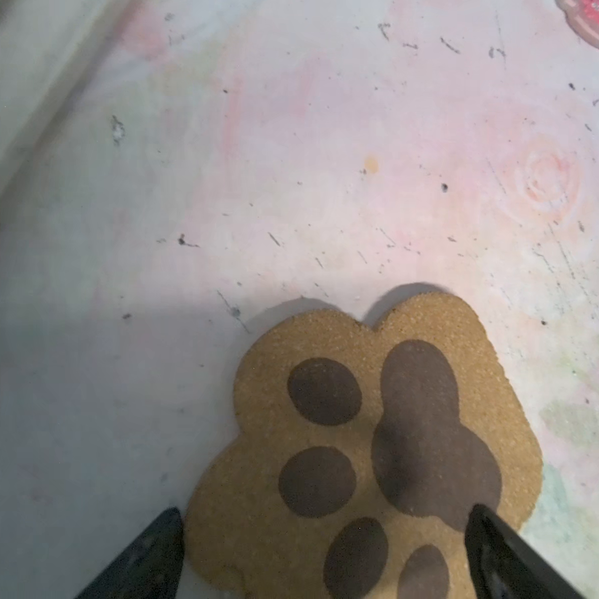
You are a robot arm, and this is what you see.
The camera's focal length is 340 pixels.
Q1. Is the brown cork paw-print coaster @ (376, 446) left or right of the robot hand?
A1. right

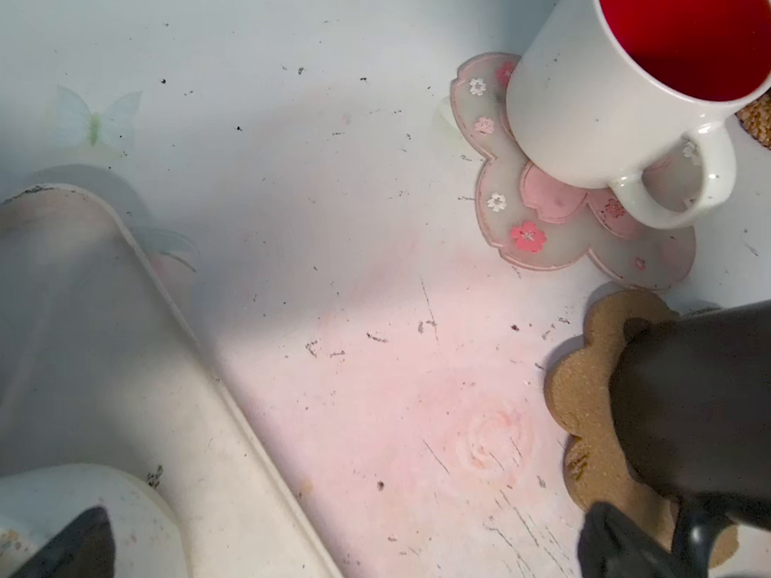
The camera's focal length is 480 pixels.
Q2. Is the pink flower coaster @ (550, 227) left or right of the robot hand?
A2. right

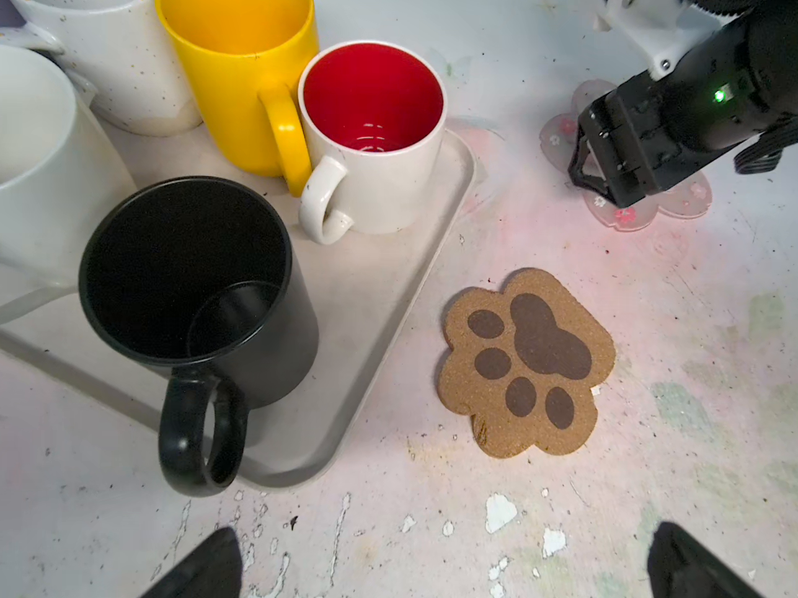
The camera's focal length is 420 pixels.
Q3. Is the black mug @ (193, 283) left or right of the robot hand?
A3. left

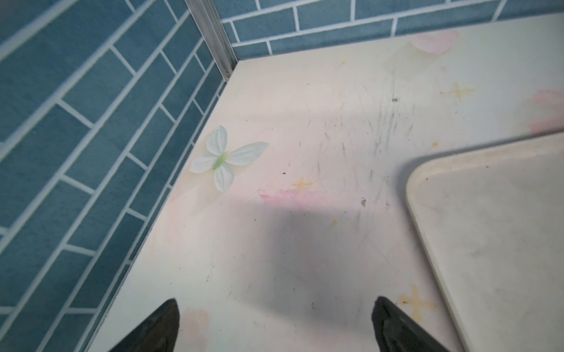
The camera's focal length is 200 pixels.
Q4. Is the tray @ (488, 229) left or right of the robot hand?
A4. right

